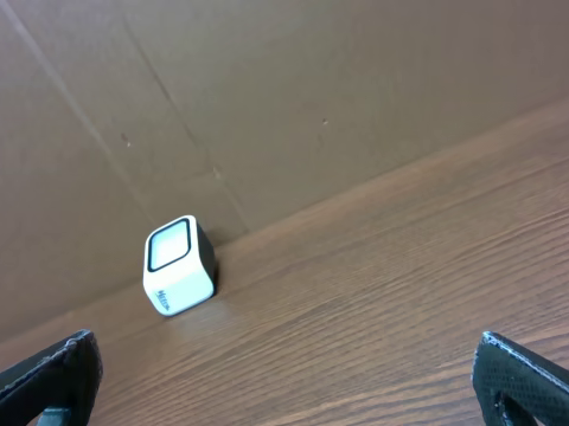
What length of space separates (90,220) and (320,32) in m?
0.505

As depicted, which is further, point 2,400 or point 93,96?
point 93,96

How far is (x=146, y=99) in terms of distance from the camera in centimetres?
59.4

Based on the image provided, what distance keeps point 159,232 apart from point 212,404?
12.17 inches

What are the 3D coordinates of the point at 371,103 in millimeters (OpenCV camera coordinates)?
(133, -167, 585)

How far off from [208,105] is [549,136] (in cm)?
47.9

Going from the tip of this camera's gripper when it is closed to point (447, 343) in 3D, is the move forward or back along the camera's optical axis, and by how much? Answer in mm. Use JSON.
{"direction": "forward", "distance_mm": 210}

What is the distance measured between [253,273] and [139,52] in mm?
366

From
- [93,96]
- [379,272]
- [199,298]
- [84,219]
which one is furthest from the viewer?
[84,219]

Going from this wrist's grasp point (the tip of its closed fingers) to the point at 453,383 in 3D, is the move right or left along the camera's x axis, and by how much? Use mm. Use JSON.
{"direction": "right", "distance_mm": 121}

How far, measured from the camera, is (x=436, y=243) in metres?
0.418

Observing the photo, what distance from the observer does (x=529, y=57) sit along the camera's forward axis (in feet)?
1.801

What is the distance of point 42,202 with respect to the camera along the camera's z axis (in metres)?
0.678

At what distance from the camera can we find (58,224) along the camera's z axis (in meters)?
0.696

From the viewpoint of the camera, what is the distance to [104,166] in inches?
25.34

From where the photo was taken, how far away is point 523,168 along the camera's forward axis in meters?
0.463

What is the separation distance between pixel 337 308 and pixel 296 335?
0.165 feet

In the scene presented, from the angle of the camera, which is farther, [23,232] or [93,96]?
[23,232]

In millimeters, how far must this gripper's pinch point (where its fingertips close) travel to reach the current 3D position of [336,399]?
247

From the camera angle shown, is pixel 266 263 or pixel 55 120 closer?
pixel 266 263

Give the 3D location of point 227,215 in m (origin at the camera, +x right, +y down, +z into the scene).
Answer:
(-0.101, 0.005, 0.676)

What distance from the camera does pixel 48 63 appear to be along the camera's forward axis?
0.576 meters

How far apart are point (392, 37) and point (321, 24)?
0.103 metres

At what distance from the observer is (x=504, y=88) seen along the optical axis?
568mm

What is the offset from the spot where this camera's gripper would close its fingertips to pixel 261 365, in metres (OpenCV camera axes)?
(-0.023, 0.117, 0.287)

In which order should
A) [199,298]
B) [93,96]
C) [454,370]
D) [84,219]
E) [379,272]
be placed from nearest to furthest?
1. [454,370]
2. [379,272]
3. [199,298]
4. [93,96]
5. [84,219]

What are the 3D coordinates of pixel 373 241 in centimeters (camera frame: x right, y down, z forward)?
(11.1, 3.6, 47.5)
